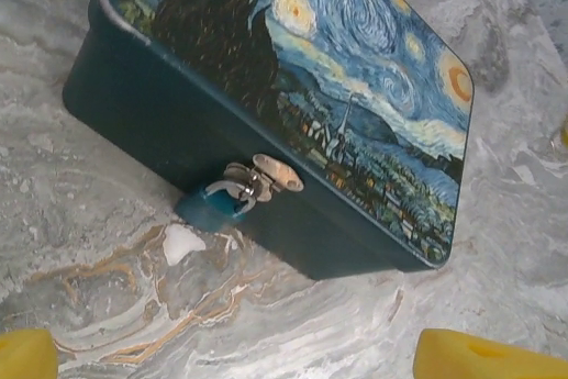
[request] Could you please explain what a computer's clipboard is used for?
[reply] It temporarily holds copied or cut data so that it can be pasted elsewhere.
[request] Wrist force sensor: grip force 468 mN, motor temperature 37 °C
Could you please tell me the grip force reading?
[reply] 468 mN
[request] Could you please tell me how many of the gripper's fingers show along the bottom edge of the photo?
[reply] Two fingers.
[request] How much do the fingers need to go left or right to get in line with the metal hasp seen at x=274, y=176?
[reply] Right: 0.6 inches
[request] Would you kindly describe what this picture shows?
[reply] A dark box with a swirling starry night painting on its lid sits locked on a grey marble-patterned surface.
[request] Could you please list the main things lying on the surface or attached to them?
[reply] There is a dark teal box with a painted lid, a metal hasp and a blue-green padlock.
[request] State the lateral offset of the padlock seen at x=214, y=204 with respect to the gripper tips.
[reply] Left: 0.3 inches
[request] Along the gripper's axis, how far is the metal hasp seen at x=274, y=176 ahead of the jaws?
[reply] 3.1 inches
